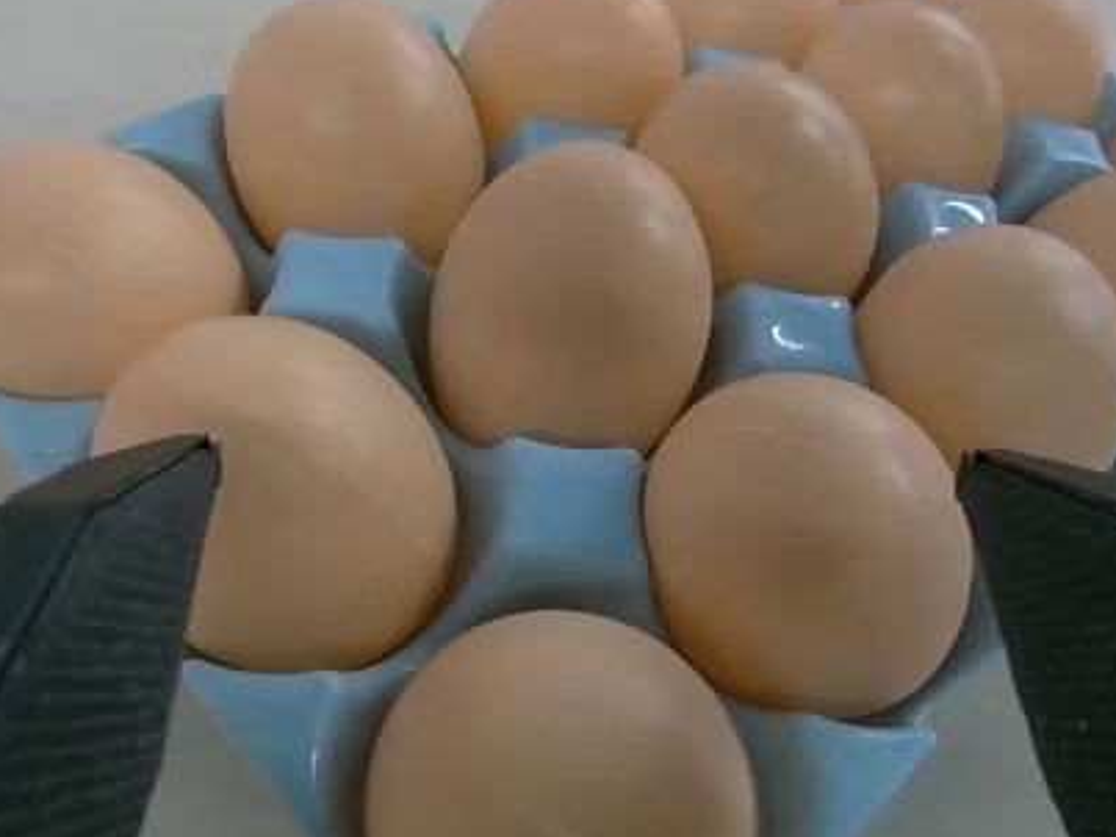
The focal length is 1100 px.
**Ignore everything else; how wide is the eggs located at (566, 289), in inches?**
About 1.4 inches across.

